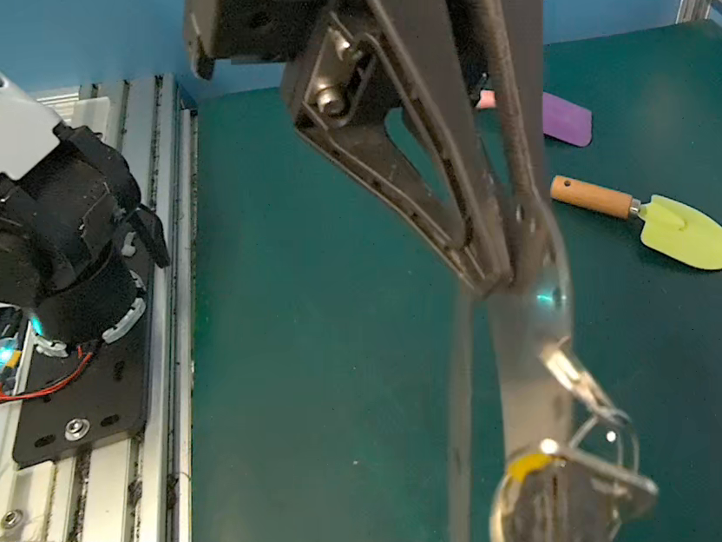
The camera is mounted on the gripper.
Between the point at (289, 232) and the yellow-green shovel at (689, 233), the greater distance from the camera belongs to the point at (289, 232).
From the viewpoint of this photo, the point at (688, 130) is 0.592 meters away.
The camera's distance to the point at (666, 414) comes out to 0.409 meters.
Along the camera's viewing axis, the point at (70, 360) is 0.507 meters out.
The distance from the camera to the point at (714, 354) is 0.428 meters.
